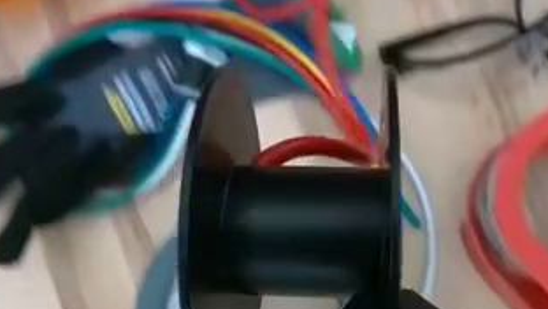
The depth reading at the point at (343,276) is five inches.
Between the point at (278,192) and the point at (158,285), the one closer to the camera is the point at (278,192).
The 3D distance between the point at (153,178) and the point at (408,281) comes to six inches.
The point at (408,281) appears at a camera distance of twelve inches.
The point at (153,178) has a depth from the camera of thirteen inches.
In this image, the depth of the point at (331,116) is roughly thirteen inches.
